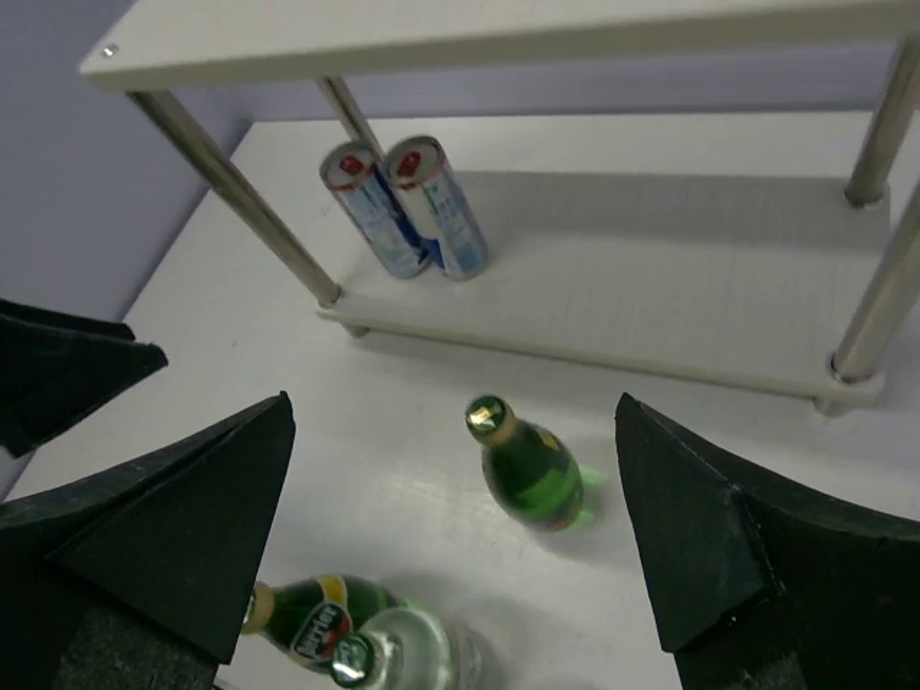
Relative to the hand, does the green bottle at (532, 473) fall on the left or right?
right
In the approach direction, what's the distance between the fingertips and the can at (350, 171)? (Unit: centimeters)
around 32.1cm
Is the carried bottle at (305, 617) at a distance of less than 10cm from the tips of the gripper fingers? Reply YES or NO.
NO
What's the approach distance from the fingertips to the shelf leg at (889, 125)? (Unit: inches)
around 11.2in
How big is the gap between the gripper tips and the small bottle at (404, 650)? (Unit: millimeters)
around 234mm
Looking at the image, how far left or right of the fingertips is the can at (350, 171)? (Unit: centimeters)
left: 9.7cm
